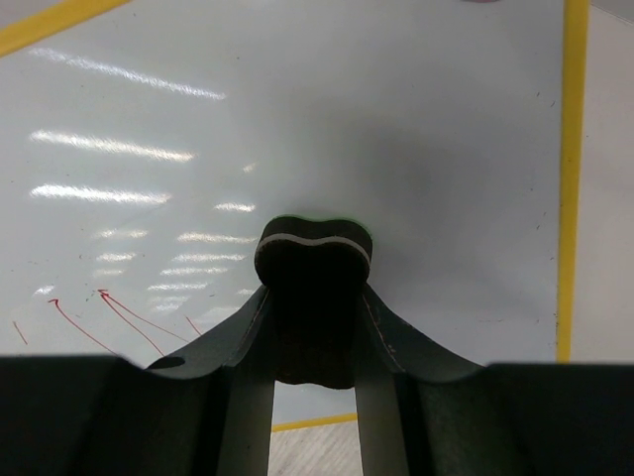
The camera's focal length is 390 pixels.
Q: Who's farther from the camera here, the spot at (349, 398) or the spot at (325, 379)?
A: The spot at (349, 398)
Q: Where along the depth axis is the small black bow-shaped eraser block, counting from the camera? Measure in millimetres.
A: 137 mm
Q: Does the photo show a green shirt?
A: Nope
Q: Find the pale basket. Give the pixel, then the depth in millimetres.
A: Not in frame
